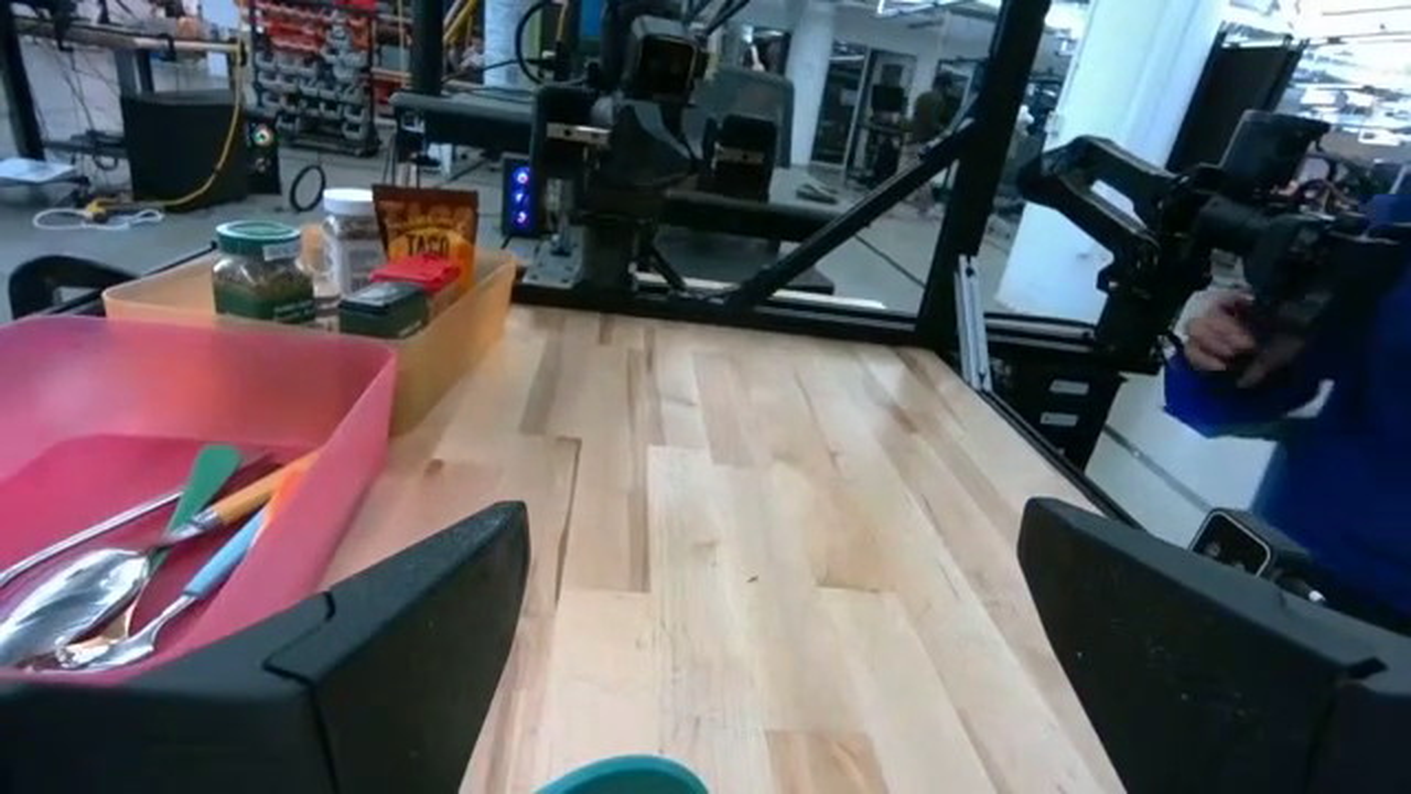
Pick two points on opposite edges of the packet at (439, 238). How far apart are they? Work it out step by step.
Actual size ≈ 7.0 cm
Endpoints: (382, 235), (474, 240)
Size in pixels = √((474 - 382)² + (240 - 235)²) = 92 px
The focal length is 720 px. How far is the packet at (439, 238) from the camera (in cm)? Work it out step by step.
Distance from the camera = focal length × actual size / size in pixels = 720 × 7.0 / 92 = 54.8 cm
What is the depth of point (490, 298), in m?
0.577
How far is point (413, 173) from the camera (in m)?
1.198
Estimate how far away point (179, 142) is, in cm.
386.0
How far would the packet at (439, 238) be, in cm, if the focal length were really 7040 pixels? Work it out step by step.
Distance from the camera = focal length × actual size / size in pixels = 7040 × 7.0 / 92 = 535.7 cm
